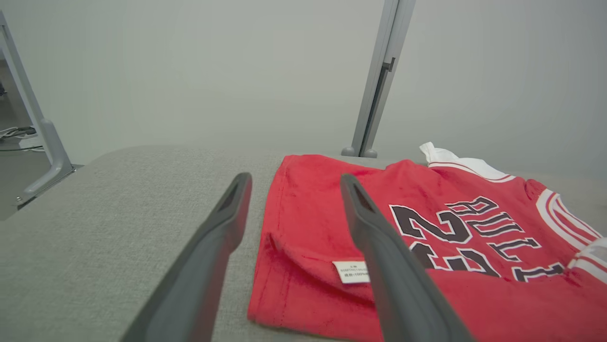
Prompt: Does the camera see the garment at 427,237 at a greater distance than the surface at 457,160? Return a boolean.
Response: False

